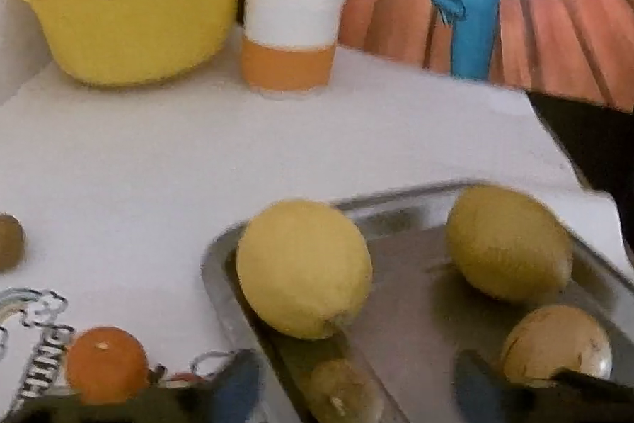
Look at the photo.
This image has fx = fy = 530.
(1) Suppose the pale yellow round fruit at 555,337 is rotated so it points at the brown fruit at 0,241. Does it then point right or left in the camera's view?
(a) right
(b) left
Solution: (b)
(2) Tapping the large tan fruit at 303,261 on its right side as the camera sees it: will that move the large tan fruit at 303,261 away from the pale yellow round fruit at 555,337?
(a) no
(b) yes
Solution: (b)
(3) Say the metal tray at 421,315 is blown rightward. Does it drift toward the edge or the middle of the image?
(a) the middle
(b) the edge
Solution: (b)
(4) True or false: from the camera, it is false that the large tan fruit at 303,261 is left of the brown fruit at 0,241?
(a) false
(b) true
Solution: (b)
